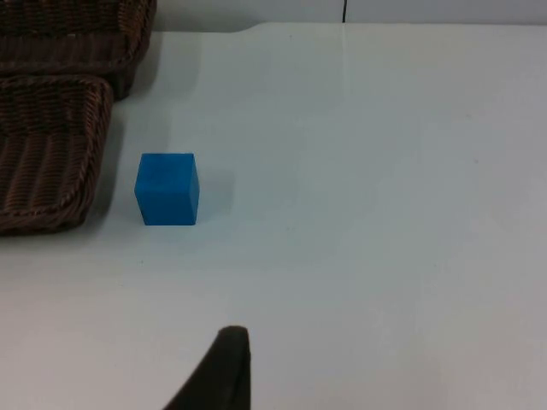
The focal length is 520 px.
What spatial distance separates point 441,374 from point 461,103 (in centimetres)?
34.5

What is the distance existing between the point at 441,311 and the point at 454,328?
17 millimetres

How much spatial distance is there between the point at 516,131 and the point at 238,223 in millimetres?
331

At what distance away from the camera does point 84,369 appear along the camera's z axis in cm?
40.8

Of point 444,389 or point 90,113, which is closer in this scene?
point 444,389

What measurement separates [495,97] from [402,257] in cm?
27.5

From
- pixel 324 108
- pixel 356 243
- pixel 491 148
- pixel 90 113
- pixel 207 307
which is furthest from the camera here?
pixel 324 108

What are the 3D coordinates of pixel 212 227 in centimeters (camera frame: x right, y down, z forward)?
(-5.7, 0.8, 49.8)

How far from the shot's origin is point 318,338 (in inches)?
16.68

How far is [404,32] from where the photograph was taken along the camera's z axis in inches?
28.23

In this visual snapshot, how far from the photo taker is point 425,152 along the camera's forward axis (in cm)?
56.4

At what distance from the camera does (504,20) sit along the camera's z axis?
0.729 meters

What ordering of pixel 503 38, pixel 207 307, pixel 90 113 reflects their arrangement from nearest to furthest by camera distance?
pixel 207 307, pixel 90 113, pixel 503 38

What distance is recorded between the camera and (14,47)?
667 mm

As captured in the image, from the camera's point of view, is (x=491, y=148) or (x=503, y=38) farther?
(x=503, y=38)

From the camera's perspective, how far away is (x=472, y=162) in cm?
55.3

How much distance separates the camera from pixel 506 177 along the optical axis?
21.24 inches

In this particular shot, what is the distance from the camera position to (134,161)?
55.8cm

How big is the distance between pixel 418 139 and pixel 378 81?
112 mm

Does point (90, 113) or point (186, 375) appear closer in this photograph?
point (186, 375)

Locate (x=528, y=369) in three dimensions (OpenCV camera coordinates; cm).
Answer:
(19.8, 11.6, 40.7)

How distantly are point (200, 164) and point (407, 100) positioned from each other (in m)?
0.259

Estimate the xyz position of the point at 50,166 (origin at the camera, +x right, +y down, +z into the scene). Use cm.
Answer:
(-22.4, -5.4, 53.2)
